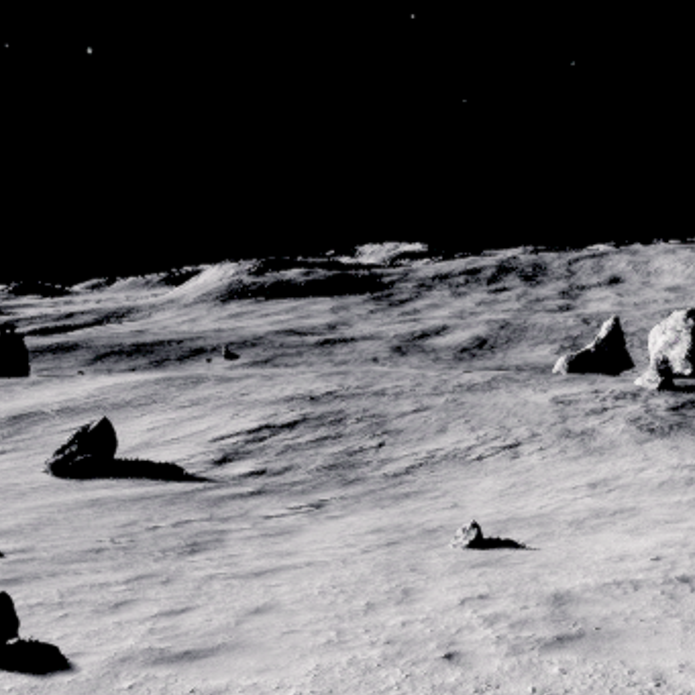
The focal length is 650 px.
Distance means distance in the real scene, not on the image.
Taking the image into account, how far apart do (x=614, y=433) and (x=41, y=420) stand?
36328 millimetres

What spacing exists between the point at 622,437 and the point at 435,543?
16.0 meters

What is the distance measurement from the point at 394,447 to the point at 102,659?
851 inches

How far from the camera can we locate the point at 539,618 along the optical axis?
824cm

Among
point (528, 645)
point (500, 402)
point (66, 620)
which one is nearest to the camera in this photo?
point (528, 645)

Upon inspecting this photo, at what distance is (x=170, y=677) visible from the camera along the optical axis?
21.9 ft

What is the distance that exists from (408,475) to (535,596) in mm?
13572

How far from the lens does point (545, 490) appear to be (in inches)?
757

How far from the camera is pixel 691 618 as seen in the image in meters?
8.01

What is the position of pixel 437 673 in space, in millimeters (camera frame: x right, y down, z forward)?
(882, 3170, 6522)

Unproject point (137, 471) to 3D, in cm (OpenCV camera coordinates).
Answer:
(-839, 500, 2675)

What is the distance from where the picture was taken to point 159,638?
7.94 m

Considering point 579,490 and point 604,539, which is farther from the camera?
point 579,490

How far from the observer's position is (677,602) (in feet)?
28.6

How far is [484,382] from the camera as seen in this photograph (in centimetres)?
4760

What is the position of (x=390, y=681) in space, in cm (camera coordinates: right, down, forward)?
(42, 316, 636)

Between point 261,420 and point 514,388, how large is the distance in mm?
17620

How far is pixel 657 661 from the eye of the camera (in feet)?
21.6

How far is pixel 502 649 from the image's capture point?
23.5 feet

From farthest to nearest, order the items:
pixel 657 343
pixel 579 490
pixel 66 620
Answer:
pixel 657 343 → pixel 579 490 → pixel 66 620

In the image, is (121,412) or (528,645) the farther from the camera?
(121,412)

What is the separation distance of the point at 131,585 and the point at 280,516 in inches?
285

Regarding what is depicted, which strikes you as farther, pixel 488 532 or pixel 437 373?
pixel 437 373
